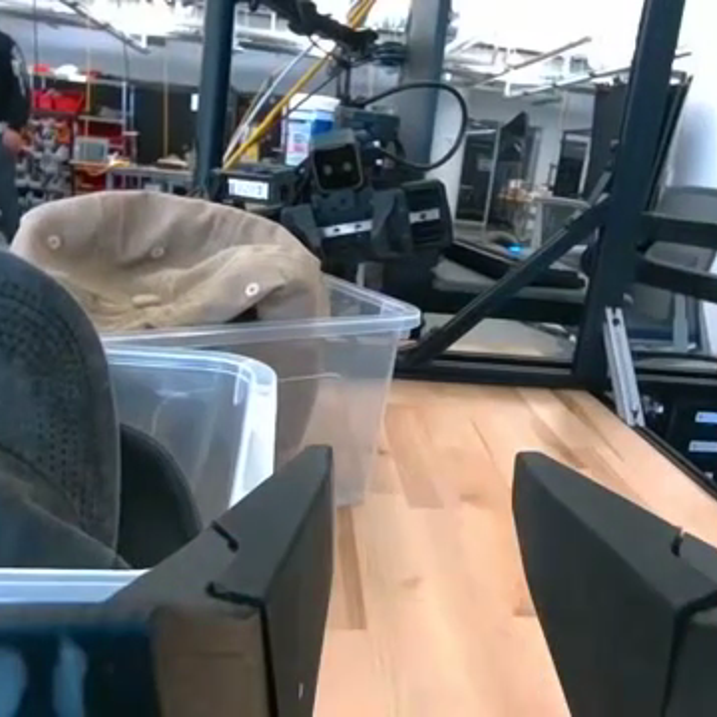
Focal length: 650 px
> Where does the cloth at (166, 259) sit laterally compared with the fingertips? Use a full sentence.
The lateral move that lines the hand up with the cloth at (166, 259) is 15 cm left.
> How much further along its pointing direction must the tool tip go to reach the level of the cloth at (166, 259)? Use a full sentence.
To be level with the cloth at (166, 259), the gripper must still advance 33 cm.
